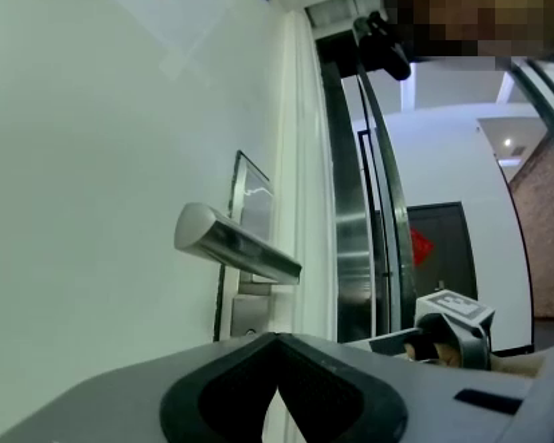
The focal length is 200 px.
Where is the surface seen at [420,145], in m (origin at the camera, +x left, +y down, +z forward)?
(-2.220, -1.214, 2.703)

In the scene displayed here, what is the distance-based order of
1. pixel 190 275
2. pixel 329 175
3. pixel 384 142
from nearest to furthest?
pixel 190 275 < pixel 329 175 < pixel 384 142

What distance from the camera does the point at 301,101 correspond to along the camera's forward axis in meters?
0.377

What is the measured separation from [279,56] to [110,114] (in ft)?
1.489

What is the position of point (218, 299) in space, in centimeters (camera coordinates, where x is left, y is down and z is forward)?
(5.1, 6.8, 16.5)

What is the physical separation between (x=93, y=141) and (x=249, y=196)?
0.507ft

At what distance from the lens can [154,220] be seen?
0.408 ft

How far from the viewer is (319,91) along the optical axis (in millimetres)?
471

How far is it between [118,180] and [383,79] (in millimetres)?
4376

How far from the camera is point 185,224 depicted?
8.0 centimetres

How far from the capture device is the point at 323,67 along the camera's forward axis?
900 millimetres

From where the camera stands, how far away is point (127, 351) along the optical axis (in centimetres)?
8.9

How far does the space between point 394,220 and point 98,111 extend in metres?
0.655

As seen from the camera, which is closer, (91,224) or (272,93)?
(91,224)

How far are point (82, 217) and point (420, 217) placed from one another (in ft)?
10.172

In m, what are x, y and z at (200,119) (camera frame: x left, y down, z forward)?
(0.070, -0.096, 0.172)

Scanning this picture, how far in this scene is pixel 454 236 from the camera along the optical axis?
223.1 centimetres

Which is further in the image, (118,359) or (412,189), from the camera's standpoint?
(412,189)

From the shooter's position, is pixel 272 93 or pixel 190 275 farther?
pixel 272 93

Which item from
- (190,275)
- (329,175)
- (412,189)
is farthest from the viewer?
(412,189)

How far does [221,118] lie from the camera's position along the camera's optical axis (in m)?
0.200

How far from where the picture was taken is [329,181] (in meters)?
0.377

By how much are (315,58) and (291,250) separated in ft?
2.116
